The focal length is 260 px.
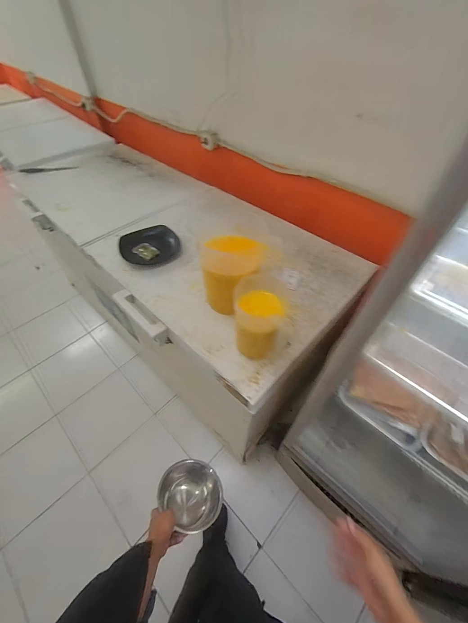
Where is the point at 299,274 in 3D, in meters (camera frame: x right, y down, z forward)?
(0.264, -0.148, 1.044)

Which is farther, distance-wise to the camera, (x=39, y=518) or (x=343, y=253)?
(x=39, y=518)

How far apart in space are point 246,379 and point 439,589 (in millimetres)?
1276

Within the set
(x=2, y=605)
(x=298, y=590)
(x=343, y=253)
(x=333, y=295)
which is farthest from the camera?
(x=2, y=605)

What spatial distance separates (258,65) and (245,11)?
0.184 m

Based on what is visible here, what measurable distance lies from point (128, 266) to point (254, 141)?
3.518 ft

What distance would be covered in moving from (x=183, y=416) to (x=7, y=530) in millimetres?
1036

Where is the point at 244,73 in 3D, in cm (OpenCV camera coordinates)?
(5.1, -119.4, 129.4)

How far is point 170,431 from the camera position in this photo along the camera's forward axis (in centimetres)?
168.4

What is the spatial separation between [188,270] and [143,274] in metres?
0.192

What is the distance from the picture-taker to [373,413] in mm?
705

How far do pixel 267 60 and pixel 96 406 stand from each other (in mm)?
2309

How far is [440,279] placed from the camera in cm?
43.2

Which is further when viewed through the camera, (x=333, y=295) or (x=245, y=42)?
(x=245, y=42)

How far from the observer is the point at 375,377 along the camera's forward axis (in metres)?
0.710

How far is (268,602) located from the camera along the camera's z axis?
1205 millimetres

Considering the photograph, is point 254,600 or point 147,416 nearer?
point 254,600

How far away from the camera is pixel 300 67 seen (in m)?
1.221

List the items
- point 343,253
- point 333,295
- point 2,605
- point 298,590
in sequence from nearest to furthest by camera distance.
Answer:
point 333,295 < point 343,253 < point 298,590 < point 2,605

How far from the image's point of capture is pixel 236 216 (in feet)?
4.047

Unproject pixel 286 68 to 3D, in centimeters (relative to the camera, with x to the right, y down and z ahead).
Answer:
(25.0, -116.2, 123.5)

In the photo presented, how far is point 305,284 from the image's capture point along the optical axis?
1.014m

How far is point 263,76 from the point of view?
50.68 inches
